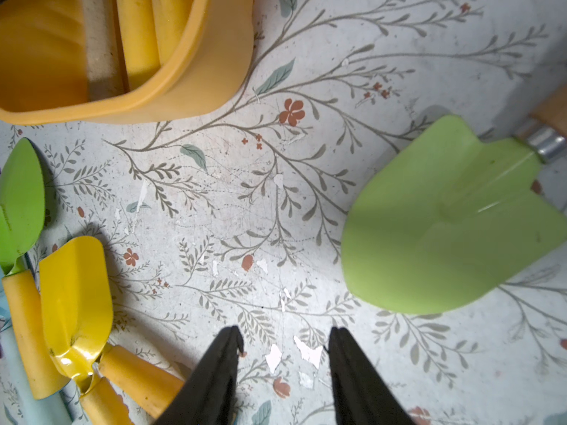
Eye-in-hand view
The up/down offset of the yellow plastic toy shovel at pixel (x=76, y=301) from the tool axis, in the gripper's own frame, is 5.5 cm down.
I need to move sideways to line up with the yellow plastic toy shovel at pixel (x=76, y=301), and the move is 15.4 cm left.
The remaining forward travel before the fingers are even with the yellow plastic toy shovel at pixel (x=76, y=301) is 6.7 cm.
